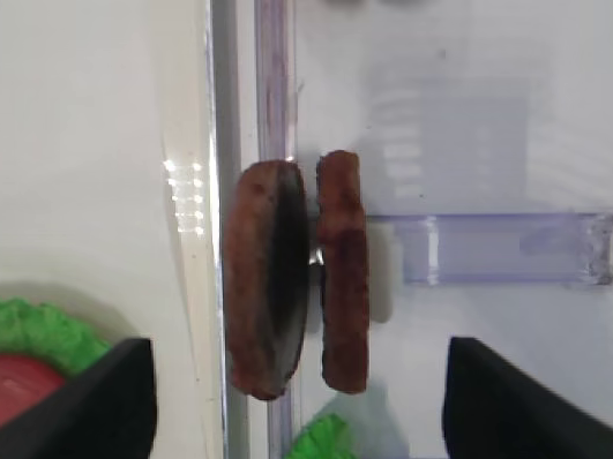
Prompt: What is the current distance between the fingertips and the patties at <274, 278>?
Response: around 0.07 metres

